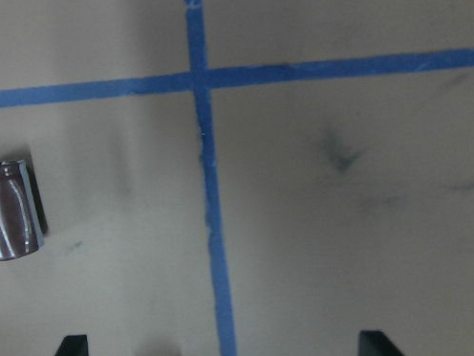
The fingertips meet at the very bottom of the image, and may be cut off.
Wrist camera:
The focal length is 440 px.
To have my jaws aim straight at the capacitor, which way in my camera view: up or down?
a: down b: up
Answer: b
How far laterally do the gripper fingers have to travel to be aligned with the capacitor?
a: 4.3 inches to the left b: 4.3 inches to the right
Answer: a
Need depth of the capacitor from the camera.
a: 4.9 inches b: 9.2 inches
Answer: b
